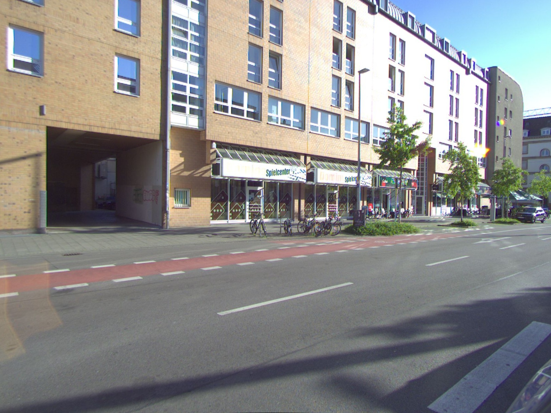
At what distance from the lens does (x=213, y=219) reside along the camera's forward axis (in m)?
20.3

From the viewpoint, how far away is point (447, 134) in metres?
38.2

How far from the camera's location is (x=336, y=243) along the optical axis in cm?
1336

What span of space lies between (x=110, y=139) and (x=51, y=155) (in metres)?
11.4

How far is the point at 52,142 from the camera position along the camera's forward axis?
63.6 ft

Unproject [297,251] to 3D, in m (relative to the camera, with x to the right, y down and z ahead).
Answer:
(0.70, 1.39, 11.04)

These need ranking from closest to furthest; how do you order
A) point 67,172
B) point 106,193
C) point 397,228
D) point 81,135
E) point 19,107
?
1. point 19,107
2. point 81,135
3. point 397,228
4. point 67,172
5. point 106,193

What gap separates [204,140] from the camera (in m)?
19.4

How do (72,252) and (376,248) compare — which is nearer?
(72,252)

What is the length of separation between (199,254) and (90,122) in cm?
900

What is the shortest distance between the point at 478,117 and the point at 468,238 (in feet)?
117

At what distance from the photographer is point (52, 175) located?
2808cm

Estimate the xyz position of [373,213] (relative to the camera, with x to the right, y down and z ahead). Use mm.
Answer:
(8824, 649, 30786)

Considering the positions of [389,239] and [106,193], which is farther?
[106,193]

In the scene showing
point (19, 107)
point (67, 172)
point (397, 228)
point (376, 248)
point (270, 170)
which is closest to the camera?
point (376, 248)

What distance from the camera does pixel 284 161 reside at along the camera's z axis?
22.0 metres

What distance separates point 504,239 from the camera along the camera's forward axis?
15679mm

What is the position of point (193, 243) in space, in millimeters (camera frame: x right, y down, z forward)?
(-3173, 1367, 13159)

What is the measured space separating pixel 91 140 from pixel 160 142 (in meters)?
4.30

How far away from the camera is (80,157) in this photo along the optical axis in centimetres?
2708

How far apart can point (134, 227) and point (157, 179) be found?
2743mm

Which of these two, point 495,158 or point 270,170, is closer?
point 270,170

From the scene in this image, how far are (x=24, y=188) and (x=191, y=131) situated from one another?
8.25 m
